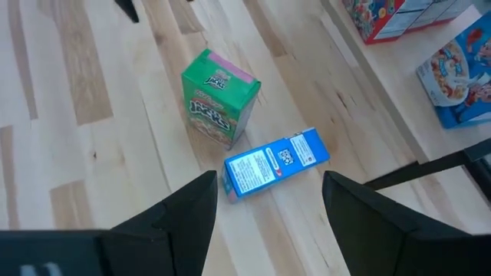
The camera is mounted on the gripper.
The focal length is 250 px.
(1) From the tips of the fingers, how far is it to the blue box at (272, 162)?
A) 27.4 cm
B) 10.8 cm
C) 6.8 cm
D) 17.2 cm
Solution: D) 17.2 cm
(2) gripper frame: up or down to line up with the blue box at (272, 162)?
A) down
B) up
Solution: A) down
